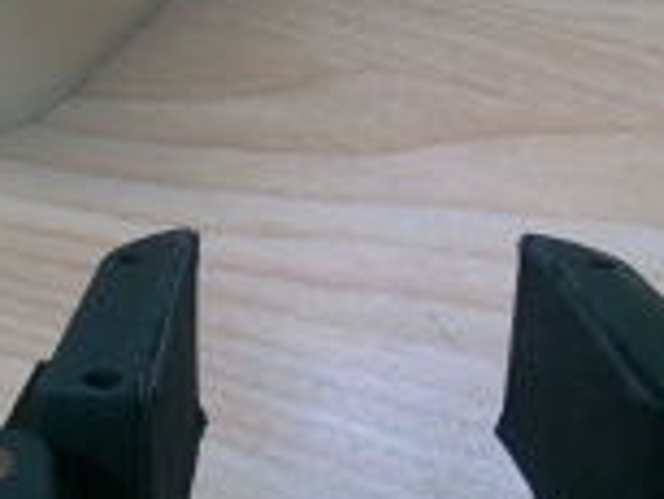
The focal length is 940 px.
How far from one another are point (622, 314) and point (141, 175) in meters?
0.118

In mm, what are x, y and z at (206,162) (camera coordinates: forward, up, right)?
(183, 17, -25)

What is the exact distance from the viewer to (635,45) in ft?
0.626

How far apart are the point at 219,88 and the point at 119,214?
0.037 metres

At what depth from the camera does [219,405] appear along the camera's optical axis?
149mm

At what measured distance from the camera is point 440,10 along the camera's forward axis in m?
0.204

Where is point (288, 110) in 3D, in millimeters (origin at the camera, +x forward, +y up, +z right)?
(190, 28, -9)

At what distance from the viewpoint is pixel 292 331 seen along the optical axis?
15.6 centimetres

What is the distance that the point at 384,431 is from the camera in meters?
0.143

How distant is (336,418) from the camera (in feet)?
0.477

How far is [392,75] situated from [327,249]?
0.046 meters

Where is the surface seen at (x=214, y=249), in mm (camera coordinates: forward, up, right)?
(169, 0, -21)

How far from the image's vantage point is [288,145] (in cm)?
18.3

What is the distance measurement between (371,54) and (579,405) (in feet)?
0.411

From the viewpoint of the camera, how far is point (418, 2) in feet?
0.678

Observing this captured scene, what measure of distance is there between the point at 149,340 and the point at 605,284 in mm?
43

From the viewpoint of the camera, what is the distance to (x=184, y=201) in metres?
0.177
